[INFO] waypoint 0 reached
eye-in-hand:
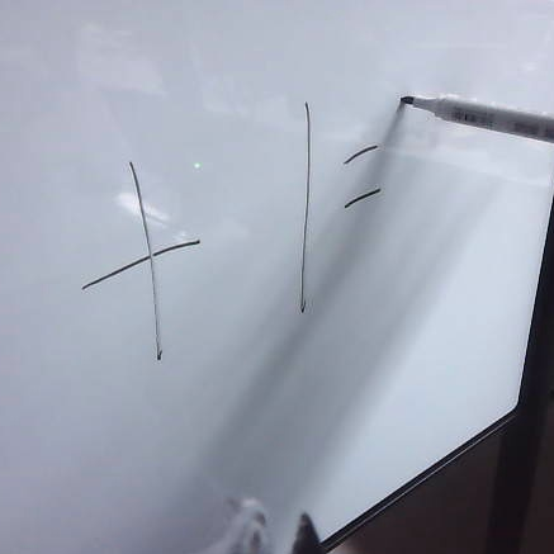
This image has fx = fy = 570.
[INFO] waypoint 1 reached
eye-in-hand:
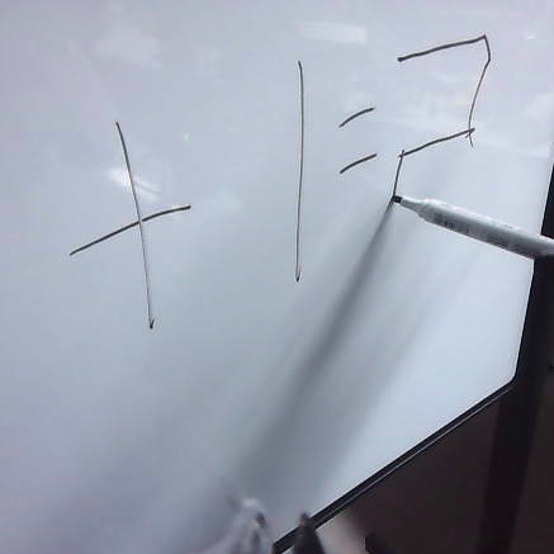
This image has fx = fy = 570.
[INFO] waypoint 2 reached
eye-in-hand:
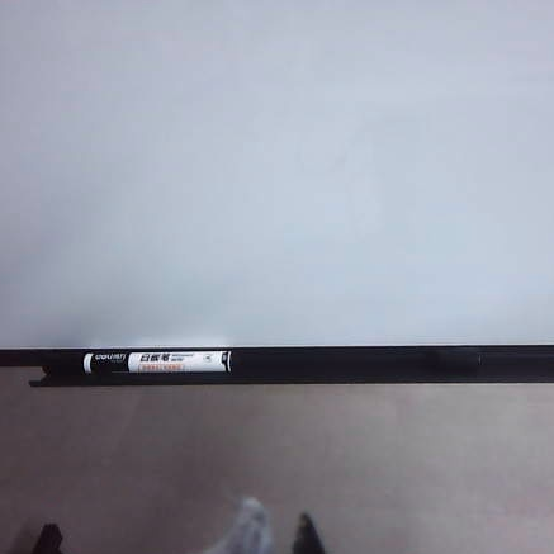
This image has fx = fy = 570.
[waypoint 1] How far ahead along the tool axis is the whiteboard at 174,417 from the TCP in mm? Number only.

201

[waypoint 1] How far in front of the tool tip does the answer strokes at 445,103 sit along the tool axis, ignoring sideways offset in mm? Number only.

337

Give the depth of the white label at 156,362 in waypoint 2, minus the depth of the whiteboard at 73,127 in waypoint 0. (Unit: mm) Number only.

182

